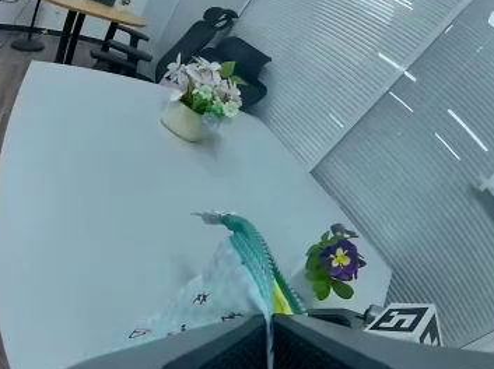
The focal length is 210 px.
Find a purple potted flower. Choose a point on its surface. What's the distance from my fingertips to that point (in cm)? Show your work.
Where the fingertips would meet: pixel (281, 311), depth ≈ 11.0 cm
Purple potted flower: pixel (335, 262), depth ≈ 31.5 cm
Forward = object depth - fingertip depth = 31.5 - 11.0 = 20.5 cm
Right of the fingertips ≈ 9.8 cm
Down from the fingertips ≈ 2.0 cm
Total distance = √(forward² + right² + down²) = √(20.5² + 9.8² + 2.0²) = 22.8 cm
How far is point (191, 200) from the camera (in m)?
0.387
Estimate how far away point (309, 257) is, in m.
0.349
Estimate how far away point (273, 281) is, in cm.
12.3
